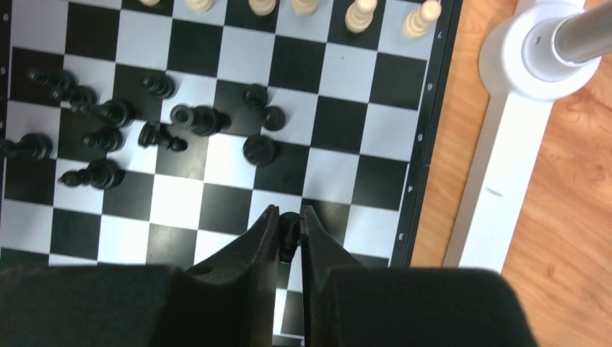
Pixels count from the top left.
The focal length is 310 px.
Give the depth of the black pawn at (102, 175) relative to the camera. The z-distance from the camera to the black pawn at (102, 175) is 18.7 centimetres.
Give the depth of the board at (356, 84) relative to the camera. The z-distance from the camera to the board at (356, 84) is 19.2 centimetres.
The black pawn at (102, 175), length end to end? The longest visible dimension of the black pawn at (102, 175) is 3.3 centimetres.
